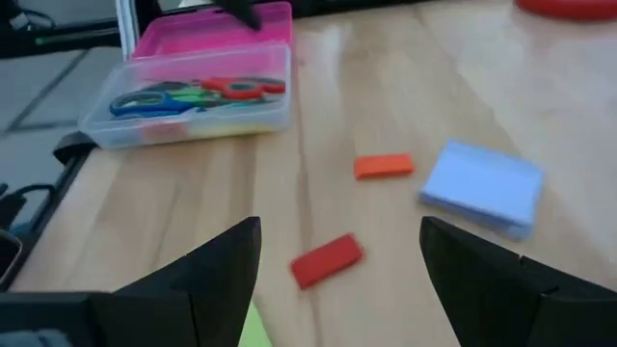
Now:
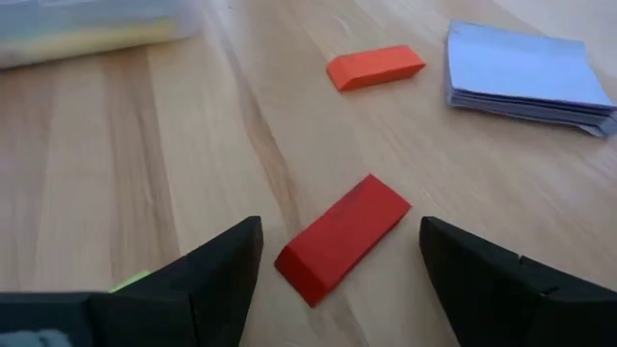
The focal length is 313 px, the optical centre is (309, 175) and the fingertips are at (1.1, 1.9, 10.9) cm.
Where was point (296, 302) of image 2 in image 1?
[293, 285]
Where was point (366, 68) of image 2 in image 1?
[374, 167]
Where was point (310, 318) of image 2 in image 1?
[299, 294]
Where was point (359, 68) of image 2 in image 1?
[370, 167]
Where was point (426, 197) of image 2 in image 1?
[380, 253]
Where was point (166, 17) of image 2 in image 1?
[269, 121]
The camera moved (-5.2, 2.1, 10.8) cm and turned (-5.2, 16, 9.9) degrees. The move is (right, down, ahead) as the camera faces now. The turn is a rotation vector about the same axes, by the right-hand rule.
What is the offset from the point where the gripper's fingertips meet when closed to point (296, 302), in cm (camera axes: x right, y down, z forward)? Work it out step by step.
In image 1: (293, 285)
Lens distortion: small
Without the rotation = (293, 285) rotated by (5.2, -16, -9.9) degrees = (222, 267)
Shift in x = 222 − 296 = -74 px
Pixels from centre = 222 − 309 = -87 px
Depth = (focal length × move right − pixels from centre × move ahead) ÷ shift = (313 × (-5.2) − (-87) × 10.8) ÷ (-74) = (-1627.6 − (-939.6)) ÷ (-74) = -688 ÷ (-74) = 9.3 cm
Right of the camera = (x − centre x) × depth ÷ focal length = (296 − 309) × 9.3 ÷ 313 = -0.4 cm
Down from the camera = (y − centre y) × depth ÷ focal length = (302 − 175) × 9.3 ÷ 313 = 3.8 cm
From the fingertips = (right, down, depth) − fingertips = (-0.4, 3.8, 9.3) − (1.1, 1.9, 10.9) = (-1.5, 1.9, -1.6) cm
Between the fingers? maybe
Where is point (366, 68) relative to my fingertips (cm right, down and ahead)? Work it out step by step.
In image 1: (374, 167)
Lens distortion: small
Without the rotation = (374, 167) rotated by (5.2, -16, -9.9) degrees = (281, 135)
Shift in x = 281 − 366 = -85 px
Pixels from centre = 281 − 309 = -28 px
Depth = (focal length × move right − pixels from centre × move ahead) ÷ shift = (313 × (-5.2) − (-28) × 10.8) ÷ (-85) = (-1627.6 − (-302.4)) ÷ (-85) = -1325.2 ÷ (-85) = 15.6 cm
Right of the camera = (x − centre x) × depth ÷ focal length = (366 − 309) × 15.6 ÷ 313 = 2.8 cm
Down from the camera = (y − centre y) × depth ÷ focal length = (68 − 175) × 15.6 ÷ 313 = -5.3 cm
From the fingertips = (right, down, depth) − fingertips = (2.8, -5.3, 15.6) − (1.1, 1.9, 10.9) = (1.7, -7.2, 4.7) cm
Between the fingers? no
